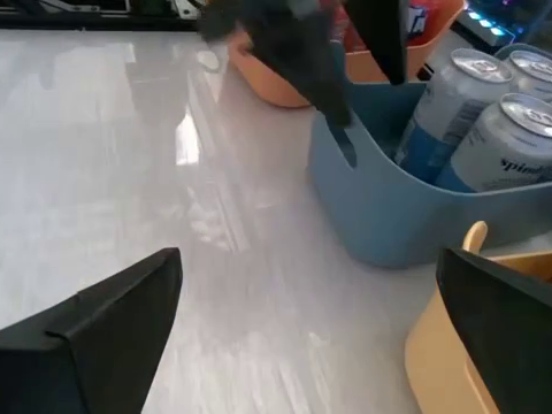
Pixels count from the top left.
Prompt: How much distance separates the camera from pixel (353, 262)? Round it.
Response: Roughly 32 centimetres from the viewpoint.

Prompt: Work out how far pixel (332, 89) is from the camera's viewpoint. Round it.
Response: I'd estimate 22 centimetres.

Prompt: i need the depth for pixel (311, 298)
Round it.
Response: About 30 centimetres.

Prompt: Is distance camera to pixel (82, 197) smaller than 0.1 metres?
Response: No.

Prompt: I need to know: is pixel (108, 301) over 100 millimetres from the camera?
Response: No.

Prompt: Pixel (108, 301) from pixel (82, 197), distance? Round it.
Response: Somewhere around 28 centimetres.

